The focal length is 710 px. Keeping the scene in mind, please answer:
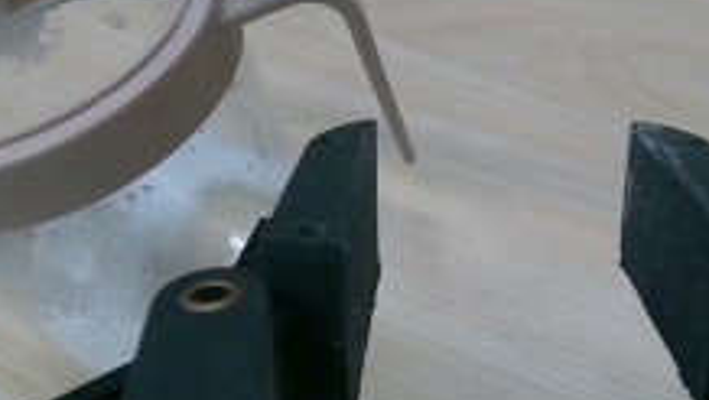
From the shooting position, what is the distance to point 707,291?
7.4 cm

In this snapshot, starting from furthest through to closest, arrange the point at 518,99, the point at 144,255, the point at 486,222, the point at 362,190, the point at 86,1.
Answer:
the point at 518,99
the point at 486,222
the point at 86,1
the point at 144,255
the point at 362,190

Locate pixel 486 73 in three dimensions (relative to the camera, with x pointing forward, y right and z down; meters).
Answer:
(0.243, 0.047, -0.045)

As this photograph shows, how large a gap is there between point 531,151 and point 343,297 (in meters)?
0.156

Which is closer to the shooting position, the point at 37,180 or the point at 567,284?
the point at 37,180

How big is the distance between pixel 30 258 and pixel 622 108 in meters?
0.171

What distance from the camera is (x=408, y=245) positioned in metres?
0.208

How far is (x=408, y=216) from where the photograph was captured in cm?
21.4

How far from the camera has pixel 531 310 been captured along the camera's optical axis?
0.186m

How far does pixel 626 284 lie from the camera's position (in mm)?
184

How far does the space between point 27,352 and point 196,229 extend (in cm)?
9.1

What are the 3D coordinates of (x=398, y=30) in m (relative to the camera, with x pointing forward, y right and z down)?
(0.269, 0.017, -0.065)

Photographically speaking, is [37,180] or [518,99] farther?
[518,99]

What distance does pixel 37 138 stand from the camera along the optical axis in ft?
0.417

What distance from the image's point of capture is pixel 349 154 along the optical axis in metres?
0.093

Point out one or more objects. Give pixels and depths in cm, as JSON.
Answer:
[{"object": "jar", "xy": [30, 125], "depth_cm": 12.9}]

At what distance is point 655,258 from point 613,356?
0.093 meters

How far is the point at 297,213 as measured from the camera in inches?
3.13
